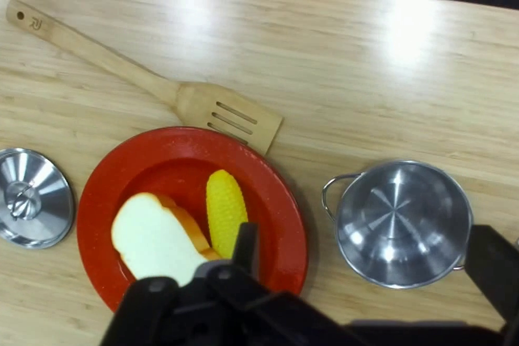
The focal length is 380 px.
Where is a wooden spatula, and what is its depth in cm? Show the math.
Pixel: (211, 102)
Opposite edges: (12, 25), (275, 136)
Span in pixels = √((275 - 12)² + (136 - 25)²) = 285 px
Physical span ≈ 29.2 cm
Depth = focal length × physical span / span in pixels = 380 × 29.2 / 285 = 38.9 cm
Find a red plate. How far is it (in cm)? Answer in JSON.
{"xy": [284, 231], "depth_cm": 40.7}
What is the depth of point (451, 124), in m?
0.37
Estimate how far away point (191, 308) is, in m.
0.11
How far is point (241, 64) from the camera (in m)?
0.38
